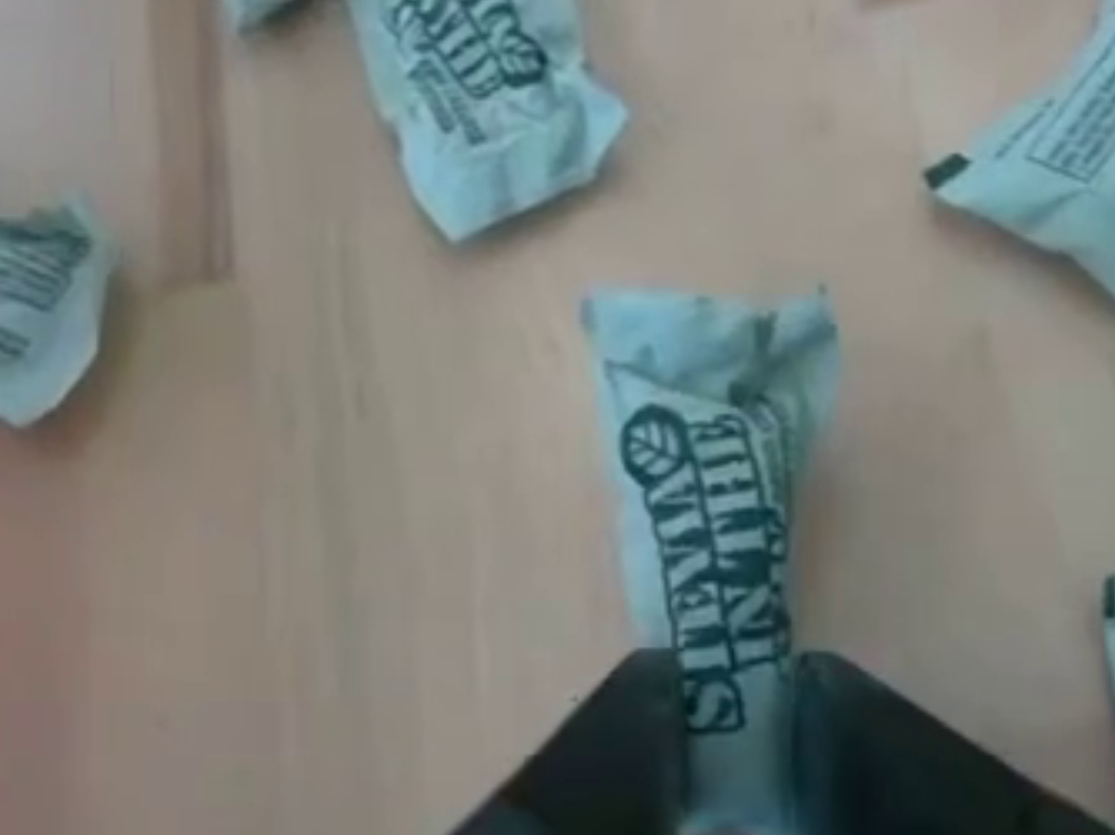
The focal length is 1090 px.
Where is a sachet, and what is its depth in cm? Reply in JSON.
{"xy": [709, 402], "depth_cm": 10.2}
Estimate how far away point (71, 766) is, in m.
0.122
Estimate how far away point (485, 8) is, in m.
0.140
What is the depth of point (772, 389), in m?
0.106
